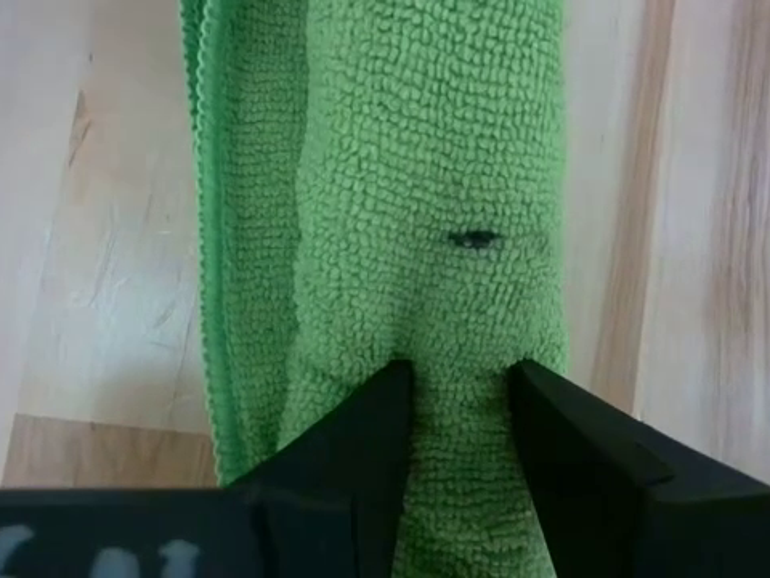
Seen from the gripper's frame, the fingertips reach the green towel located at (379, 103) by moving 2 centimeters to the left, 6 centimeters up and 1 centimeter forward.
